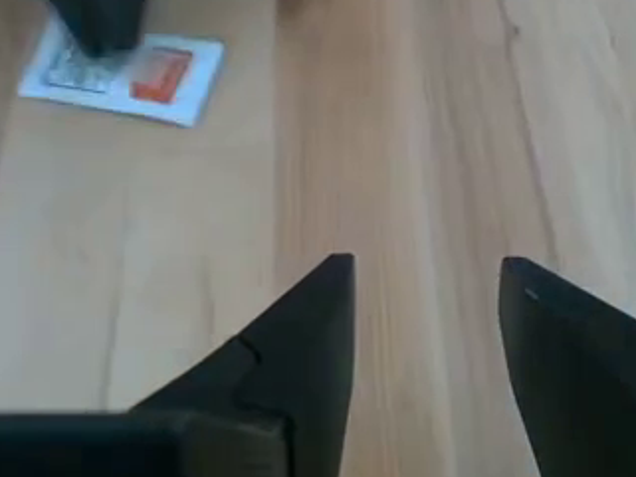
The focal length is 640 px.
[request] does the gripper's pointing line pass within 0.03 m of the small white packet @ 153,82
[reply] No.
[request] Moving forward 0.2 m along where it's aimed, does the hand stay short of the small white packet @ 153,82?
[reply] No.
